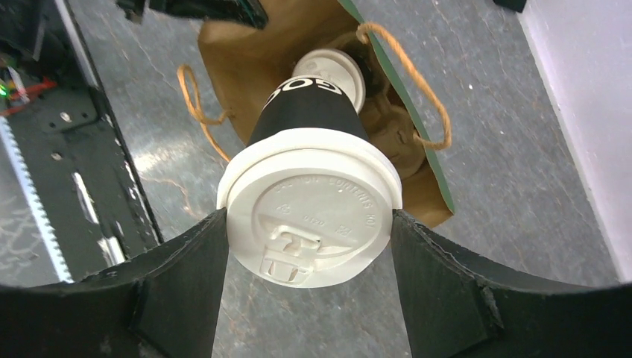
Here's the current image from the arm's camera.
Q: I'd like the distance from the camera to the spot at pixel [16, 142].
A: 41.6 centimeters
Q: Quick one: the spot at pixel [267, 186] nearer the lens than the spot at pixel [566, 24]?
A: yes
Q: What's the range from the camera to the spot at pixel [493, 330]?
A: 6.4 centimeters
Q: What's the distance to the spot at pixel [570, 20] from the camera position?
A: 54.1 centimeters
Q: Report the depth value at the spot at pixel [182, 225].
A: 45.2 centimeters
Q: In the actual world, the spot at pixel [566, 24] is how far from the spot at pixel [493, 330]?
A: 69.4 centimeters
